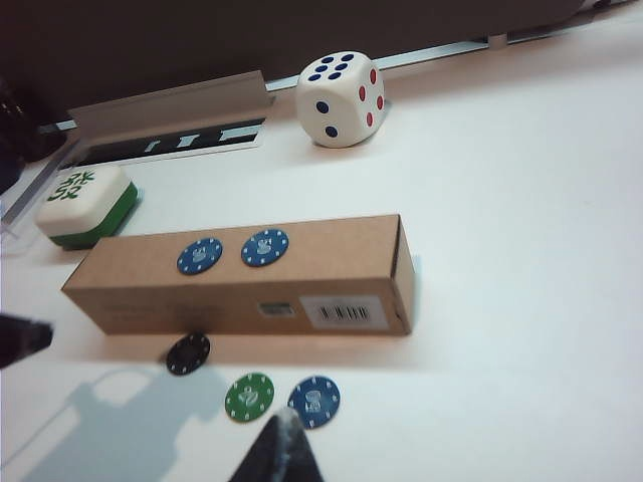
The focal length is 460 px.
Is the target, the die seen at (340, 87), left or right of where the fingers are?
Answer:
Right
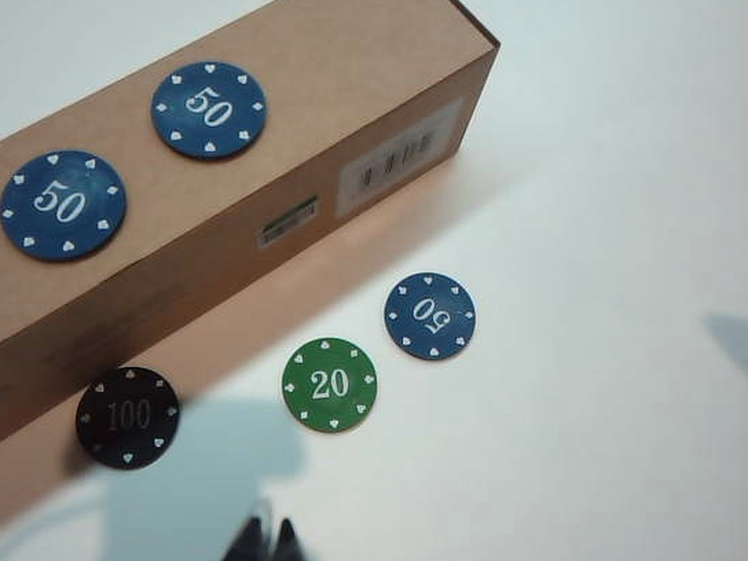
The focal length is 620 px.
Is the target, the black chip, left or right of where the fingers are?
Answer:
Left
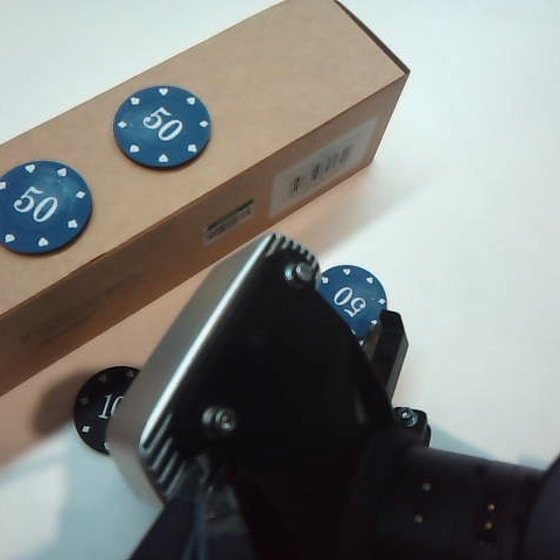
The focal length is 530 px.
Is the target, the chip seen at (163, 123), left or right of where the fingers are?
Answer:
Left
